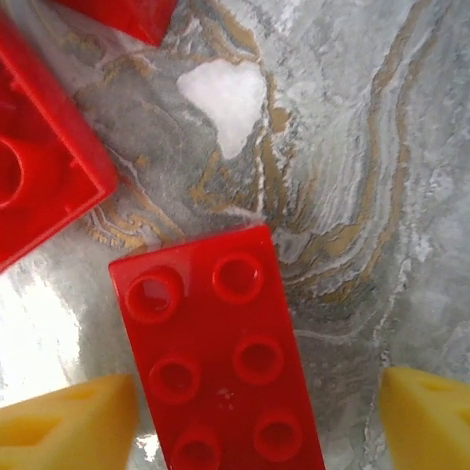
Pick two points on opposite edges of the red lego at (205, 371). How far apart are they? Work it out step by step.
Actual size ≈ 3.1 cm
Opposite edges: (144, 386), (297, 351)
Apparent size = √((297 - 144)² + (386 - 351)²) = 157 px
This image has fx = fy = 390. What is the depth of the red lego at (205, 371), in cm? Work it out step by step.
Depth = focal length × actual size / apparent size = 390 × 3.1 / 157 = 7.7 cm
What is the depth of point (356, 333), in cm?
9.6
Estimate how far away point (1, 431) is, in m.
0.067
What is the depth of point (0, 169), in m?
0.072
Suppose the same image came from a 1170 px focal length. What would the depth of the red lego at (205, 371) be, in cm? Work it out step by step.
Depth = focal length × actual size / apparent size = 1170 × 3.1 / 157 = 23.1 cm
